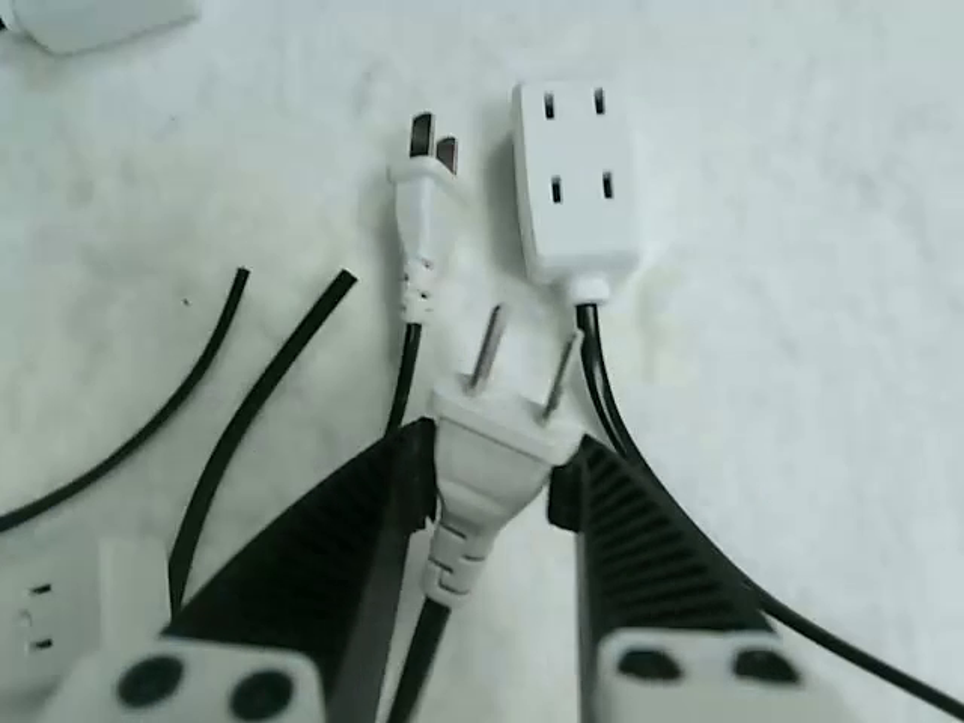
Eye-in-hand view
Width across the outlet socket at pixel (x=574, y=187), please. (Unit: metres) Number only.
0.027
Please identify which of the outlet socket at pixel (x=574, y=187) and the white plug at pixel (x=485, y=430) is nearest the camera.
white plug
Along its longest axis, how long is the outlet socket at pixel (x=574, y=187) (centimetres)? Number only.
4.7
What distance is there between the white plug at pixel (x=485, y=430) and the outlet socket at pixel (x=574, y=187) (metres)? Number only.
0.067
